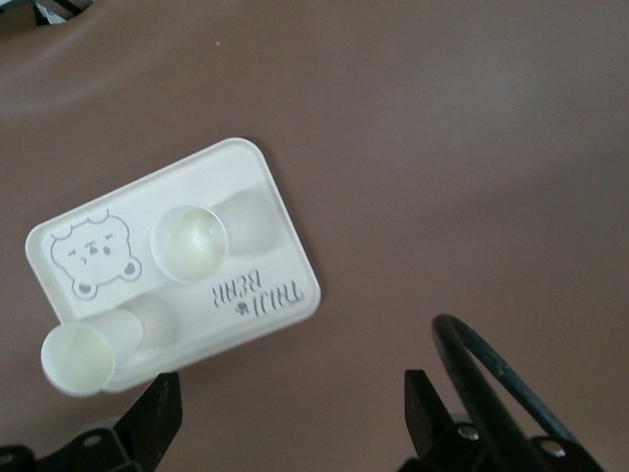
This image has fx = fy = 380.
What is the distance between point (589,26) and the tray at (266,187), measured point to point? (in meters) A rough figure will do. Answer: 0.38 m
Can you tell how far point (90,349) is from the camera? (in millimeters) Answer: 372 mm
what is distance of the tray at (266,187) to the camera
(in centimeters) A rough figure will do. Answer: 43 cm
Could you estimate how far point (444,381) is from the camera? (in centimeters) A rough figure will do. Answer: 45 cm
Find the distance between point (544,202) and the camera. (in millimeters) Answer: 417 mm
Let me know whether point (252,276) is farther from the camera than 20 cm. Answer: Yes
